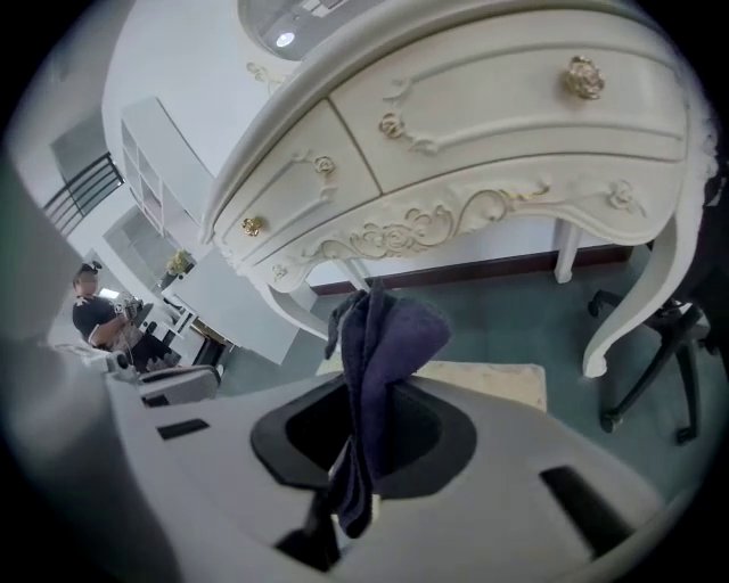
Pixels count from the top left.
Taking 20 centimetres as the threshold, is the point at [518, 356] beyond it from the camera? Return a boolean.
True
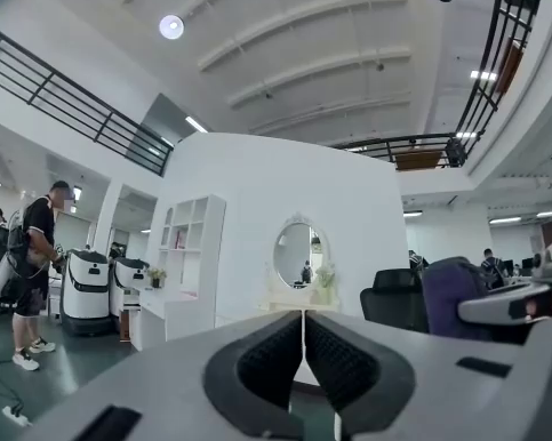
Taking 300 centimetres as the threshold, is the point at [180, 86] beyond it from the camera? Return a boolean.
True
